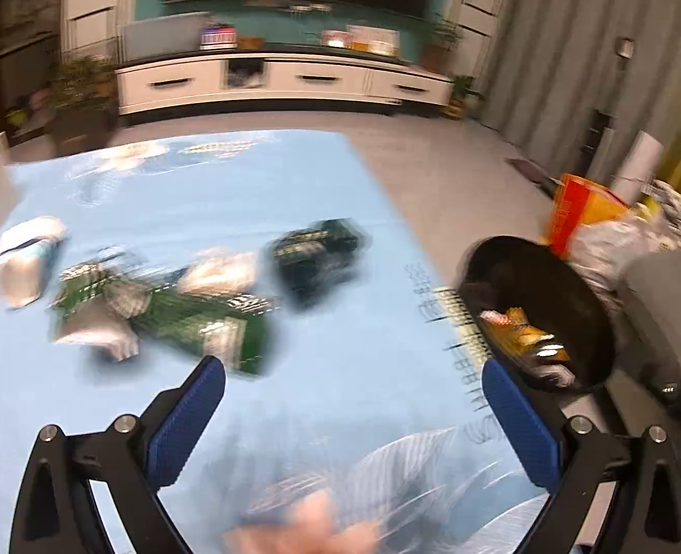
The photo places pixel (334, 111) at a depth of 173cm.
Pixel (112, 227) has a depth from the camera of 27cm.
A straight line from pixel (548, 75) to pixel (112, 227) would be 245cm long.
